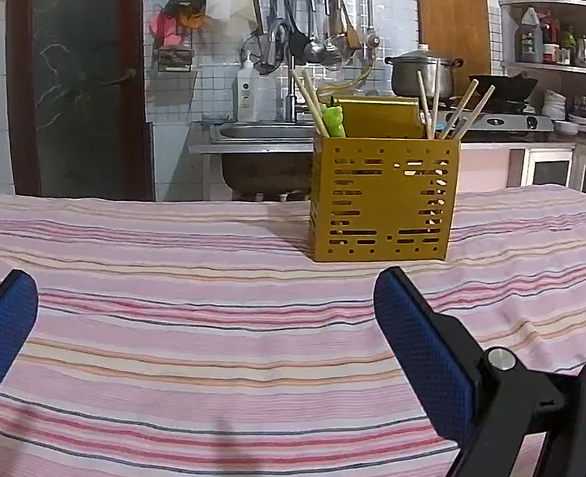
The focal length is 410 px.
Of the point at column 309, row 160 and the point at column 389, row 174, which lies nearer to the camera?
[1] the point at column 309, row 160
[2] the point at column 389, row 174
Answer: [2] the point at column 389, row 174
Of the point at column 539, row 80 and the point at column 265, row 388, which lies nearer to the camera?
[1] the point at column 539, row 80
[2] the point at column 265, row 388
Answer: [2] the point at column 265, row 388
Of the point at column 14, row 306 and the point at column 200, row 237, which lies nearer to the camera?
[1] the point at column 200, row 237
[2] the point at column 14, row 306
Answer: [2] the point at column 14, row 306
